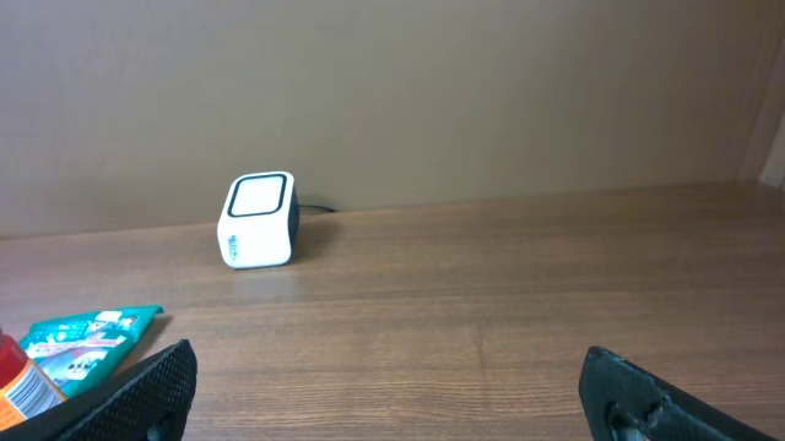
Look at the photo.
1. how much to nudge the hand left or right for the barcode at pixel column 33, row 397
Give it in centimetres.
19.0 centimetres left
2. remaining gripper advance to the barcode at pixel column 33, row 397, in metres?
0.079 metres
